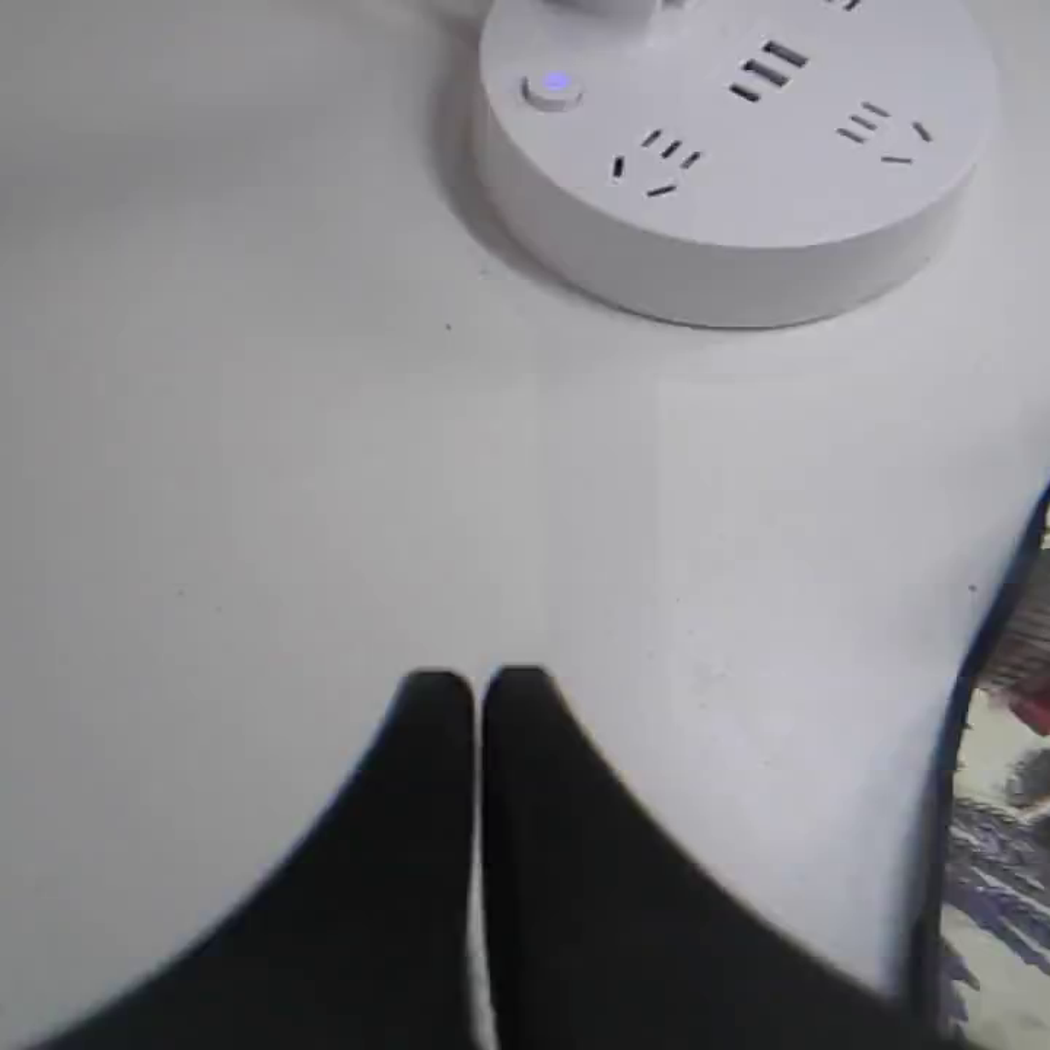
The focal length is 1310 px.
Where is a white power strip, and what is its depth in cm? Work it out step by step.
Position in the image: (734, 143)
Edges: (479, 164), (976, 164)
Size in the image = 976 - 479 = 497 px
True size ≈ 13.6 cm
Distance from the camera = focal length × true size / size in the image = 1310 × 13.6 / 497 = 35.8 cm
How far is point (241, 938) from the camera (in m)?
0.073
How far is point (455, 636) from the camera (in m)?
0.309
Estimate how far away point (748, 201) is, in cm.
34.8
